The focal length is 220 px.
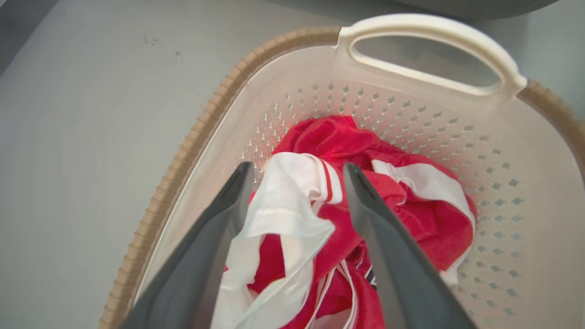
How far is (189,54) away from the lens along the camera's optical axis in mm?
353

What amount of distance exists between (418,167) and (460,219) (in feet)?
0.189

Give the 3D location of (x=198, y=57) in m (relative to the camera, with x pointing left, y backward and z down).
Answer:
(0.148, -0.350, -0.158)

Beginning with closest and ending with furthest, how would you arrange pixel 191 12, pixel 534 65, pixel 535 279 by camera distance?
pixel 535 279, pixel 534 65, pixel 191 12

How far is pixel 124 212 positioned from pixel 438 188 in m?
0.370

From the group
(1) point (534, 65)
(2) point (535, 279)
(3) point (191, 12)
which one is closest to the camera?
(2) point (535, 279)

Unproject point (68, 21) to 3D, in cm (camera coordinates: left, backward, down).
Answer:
(43.1, -40.2, -26.3)

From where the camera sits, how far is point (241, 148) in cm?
15.9

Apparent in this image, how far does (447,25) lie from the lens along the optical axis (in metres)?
0.116

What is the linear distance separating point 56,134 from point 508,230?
0.579m

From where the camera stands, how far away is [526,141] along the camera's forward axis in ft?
0.493

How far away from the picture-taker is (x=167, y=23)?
37.5cm

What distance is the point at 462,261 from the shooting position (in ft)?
0.682

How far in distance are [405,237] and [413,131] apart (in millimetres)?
165

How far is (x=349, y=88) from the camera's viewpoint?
0.598 feet

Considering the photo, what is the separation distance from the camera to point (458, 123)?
174 mm

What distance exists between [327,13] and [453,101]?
0.277 metres

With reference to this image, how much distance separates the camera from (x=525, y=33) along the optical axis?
306mm

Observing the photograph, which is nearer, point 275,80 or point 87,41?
point 275,80

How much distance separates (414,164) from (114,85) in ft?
1.447

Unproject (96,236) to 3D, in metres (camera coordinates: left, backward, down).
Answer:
(0.262, -0.289, 0.106)

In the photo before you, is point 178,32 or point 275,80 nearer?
point 275,80

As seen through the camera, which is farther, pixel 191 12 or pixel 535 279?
pixel 191 12
